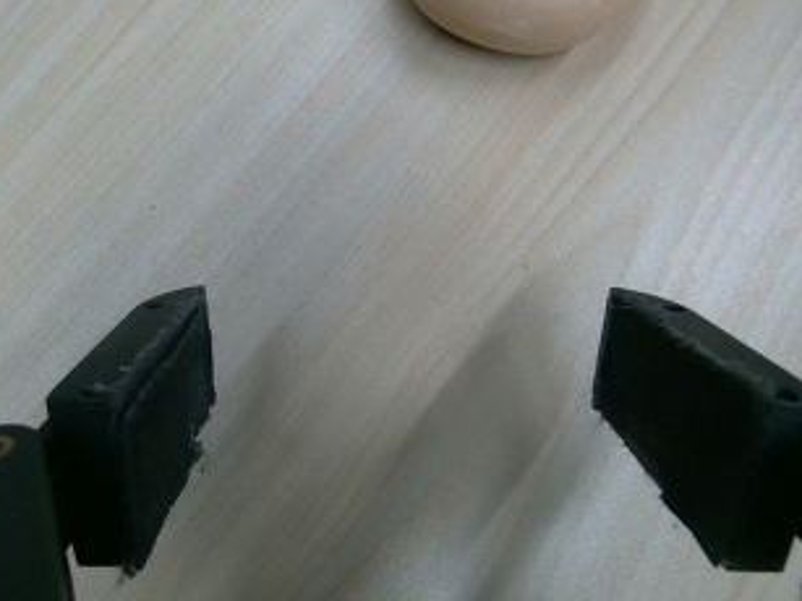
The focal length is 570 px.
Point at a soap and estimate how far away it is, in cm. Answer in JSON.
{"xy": [518, 6], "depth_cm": 11.4}
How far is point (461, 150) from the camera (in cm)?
13.1
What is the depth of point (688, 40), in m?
0.14
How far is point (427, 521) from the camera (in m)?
0.12
